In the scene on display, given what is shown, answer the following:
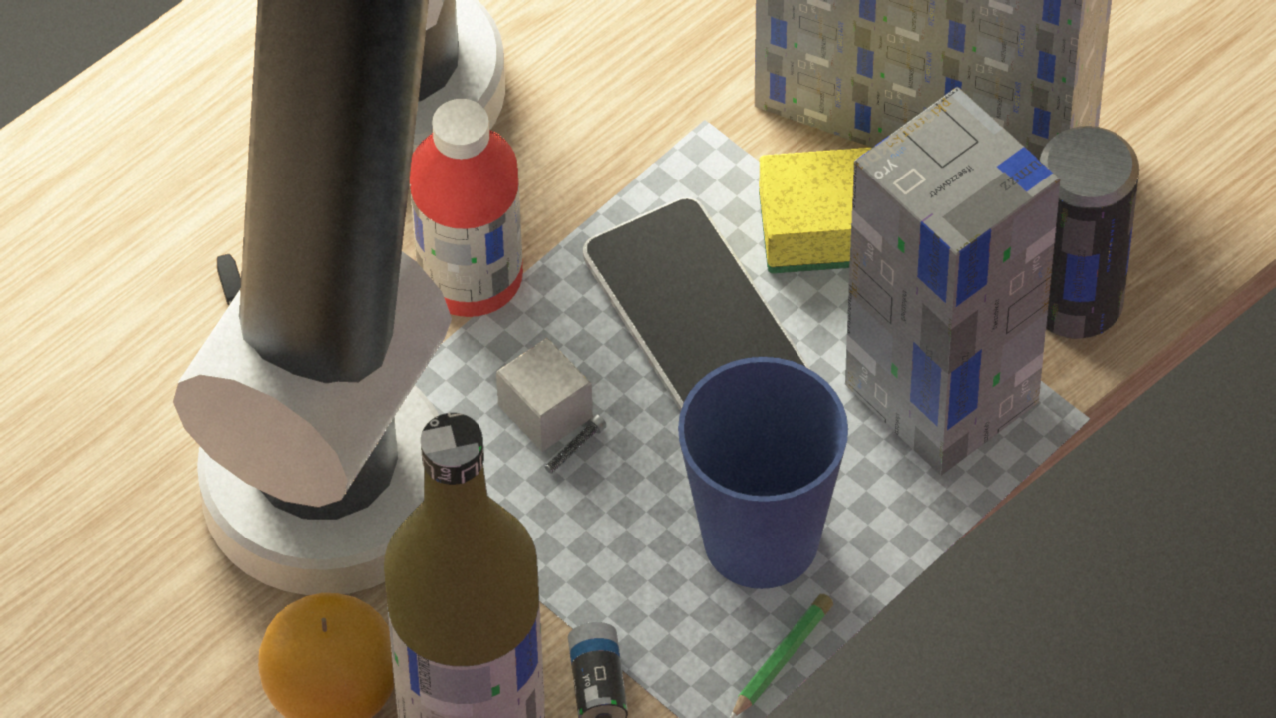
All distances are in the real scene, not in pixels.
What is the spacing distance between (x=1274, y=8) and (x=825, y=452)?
43.4cm

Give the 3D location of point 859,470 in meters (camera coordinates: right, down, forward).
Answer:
(0.119, 0.060, 2.925)

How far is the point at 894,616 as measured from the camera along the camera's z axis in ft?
12.092

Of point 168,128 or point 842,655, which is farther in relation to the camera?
point 842,655

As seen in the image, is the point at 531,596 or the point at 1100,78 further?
the point at 1100,78

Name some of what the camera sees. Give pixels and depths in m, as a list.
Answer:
- cup (762,466): 2.897 m
- can (1091,229): 2.877 m

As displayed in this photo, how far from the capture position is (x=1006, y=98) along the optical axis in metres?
2.950

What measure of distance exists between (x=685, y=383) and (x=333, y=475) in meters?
0.253

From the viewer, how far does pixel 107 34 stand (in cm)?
396.0

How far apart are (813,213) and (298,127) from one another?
19.36 inches

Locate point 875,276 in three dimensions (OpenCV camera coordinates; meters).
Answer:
(0.124, -0.043, 2.839)

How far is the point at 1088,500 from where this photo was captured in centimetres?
373.5

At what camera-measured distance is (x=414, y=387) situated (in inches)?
114.86

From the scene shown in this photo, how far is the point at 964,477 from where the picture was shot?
2.922m

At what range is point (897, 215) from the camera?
277.4 centimetres

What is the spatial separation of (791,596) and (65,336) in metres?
0.429

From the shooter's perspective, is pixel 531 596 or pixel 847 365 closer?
pixel 531 596

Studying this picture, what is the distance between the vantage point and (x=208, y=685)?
2857mm
